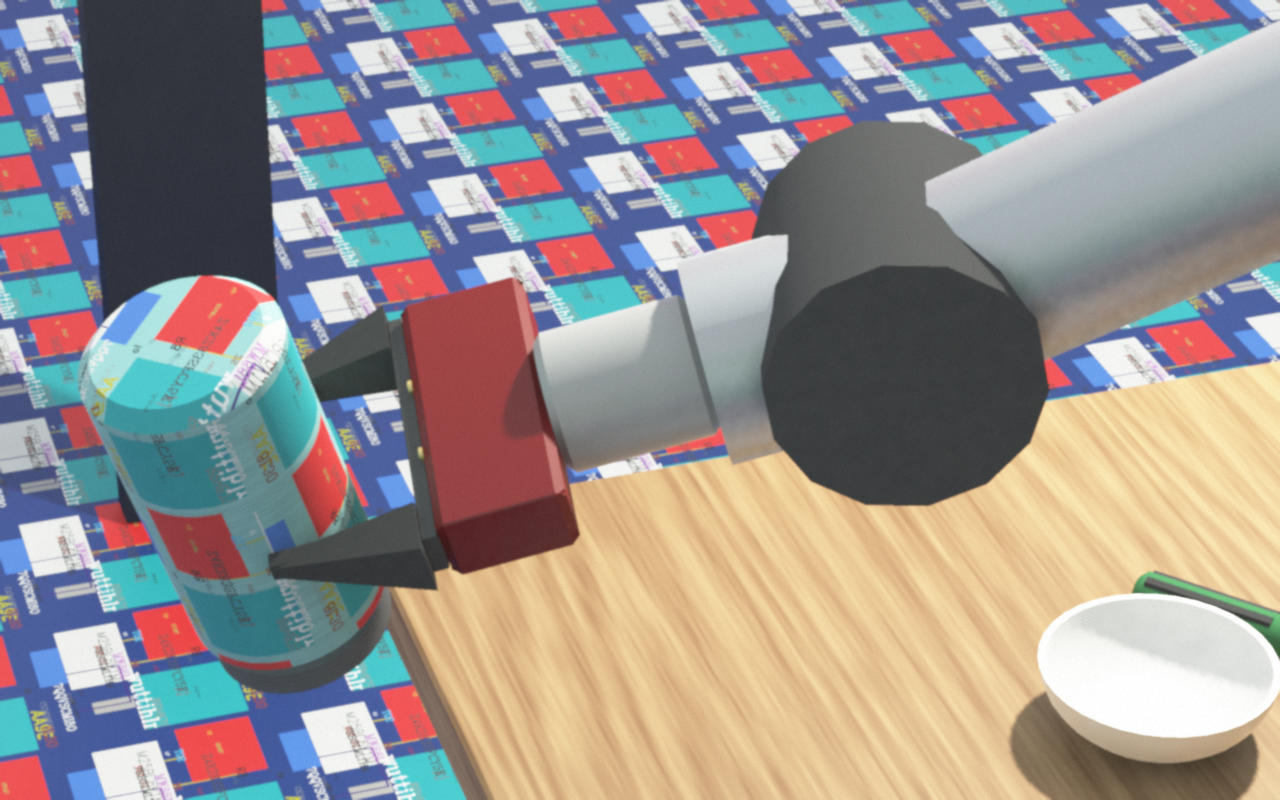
what depth is the spot at pixel column 534, row 300 at
Measure in meters. No need to be exact.
Its depth is about 3.2m.
what depth is the jar at pixel column 232, row 476 at
Measure in meters. No need to be exact.
Its depth is about 1.2m.
what depth is the bowl at pixel column 1158, row 676 at
Measure in meters. No need to be exact.
Its depth is about 1.5m.
what depth is the spot at pixel column 295, row 678 at
Measure in meters. No need to be exact.
Its depth is about 1.2m.
what depth is the spot at pixel column 1137, row 606 at
Measure in meters. No need to be exact.
Its depth is about 1.5m.
